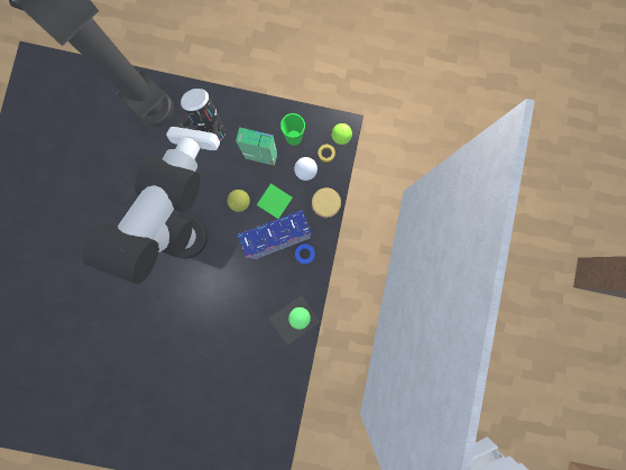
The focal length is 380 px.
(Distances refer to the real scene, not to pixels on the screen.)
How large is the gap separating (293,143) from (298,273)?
0.382 m

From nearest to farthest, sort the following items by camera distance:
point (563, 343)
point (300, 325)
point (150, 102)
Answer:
point (300, 325) → point (150, 102) → point (563, 343)

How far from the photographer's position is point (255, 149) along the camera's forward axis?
1.007 meters

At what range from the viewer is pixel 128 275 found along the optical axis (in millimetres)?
723

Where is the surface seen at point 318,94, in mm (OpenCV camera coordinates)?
(26, -751, 2029)

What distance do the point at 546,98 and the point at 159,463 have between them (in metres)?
2.425

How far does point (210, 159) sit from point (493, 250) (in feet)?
2.675

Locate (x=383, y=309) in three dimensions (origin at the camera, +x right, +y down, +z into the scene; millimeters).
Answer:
(353, 373, 1885)

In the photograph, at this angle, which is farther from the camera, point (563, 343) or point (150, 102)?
point (563, 343)

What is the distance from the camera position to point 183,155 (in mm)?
833

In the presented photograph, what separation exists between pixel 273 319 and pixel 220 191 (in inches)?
16.11

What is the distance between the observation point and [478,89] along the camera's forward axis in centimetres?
205.4

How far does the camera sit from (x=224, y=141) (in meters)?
1.134

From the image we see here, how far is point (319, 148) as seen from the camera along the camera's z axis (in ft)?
3.673

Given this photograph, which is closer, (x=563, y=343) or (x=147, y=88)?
(x=147, y=88)

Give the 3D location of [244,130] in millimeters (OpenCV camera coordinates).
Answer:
(-177, -268, 973)

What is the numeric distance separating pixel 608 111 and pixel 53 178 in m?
2.614

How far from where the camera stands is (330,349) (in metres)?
1.923

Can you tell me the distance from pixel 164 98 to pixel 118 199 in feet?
1.063

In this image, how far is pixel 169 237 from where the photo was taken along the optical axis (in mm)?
882

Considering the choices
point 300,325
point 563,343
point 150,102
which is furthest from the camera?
point 563,343

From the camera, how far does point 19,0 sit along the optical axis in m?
0.626

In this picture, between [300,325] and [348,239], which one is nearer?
[300,325]
